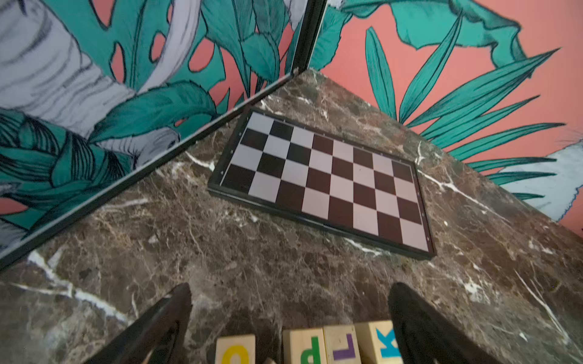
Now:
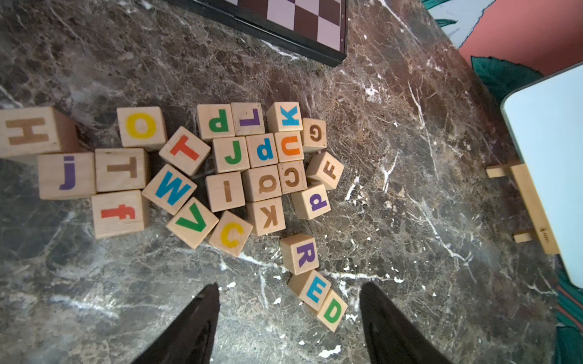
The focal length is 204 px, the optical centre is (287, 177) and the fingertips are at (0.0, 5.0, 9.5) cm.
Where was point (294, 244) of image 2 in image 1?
out of view
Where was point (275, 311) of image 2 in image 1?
out of view
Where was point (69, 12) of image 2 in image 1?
[201, 231]
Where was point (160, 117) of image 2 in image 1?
[254, 348]
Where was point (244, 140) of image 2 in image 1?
out of view
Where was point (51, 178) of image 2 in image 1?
out of view
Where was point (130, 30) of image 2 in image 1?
[239, 241]
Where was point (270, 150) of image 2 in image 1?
out of view
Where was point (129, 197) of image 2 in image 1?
out of view
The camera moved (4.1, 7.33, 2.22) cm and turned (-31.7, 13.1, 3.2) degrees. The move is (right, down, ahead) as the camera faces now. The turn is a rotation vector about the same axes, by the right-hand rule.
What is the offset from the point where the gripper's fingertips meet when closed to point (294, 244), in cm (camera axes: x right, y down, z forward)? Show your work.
Match in image 1: out of view, so can't triangulate
Depth by eye ≈ 20.2 cm
Right of the camera ≈ 0.7 cm
Down from the camera ≈ 6.3 cm
From the fingertips = (right, down, depth) - fingertips = (0.7, 6.3, 20.2) - (0.0, 5.0, 9.5) = (0.7, 1.3, 10.7) cm
Between the fingers? no
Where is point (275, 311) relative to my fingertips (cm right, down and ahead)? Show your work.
Match in image 1: out of view, so can't triangulate
Depth by eye ≈ 21.7 cm
Right of the camera ≈ -1.3 cm
Down from the camera ≈ 13.5 cm
From the fingertips = (right, down, depth) - fingertips = (-1.3, 13.5, 21.7) - (0.0, 5.0, 9.5) = (-1.3, 8.5, 12.2) cm
Between the fingers? no
